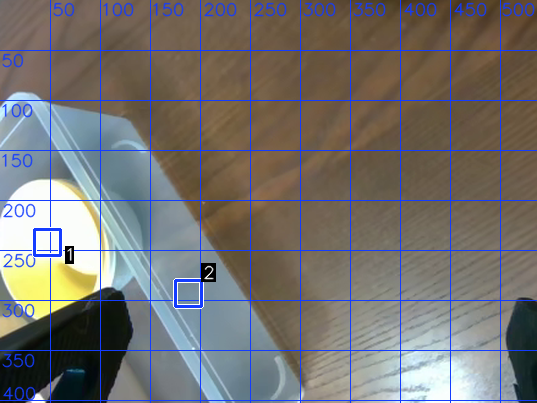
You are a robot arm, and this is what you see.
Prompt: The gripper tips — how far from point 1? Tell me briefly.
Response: Around 33.4 centimeters, I'd say.

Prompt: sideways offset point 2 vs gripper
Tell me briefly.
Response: 11.3 centimeters left, roughly.

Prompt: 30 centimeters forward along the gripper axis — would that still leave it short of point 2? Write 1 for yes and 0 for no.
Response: 0

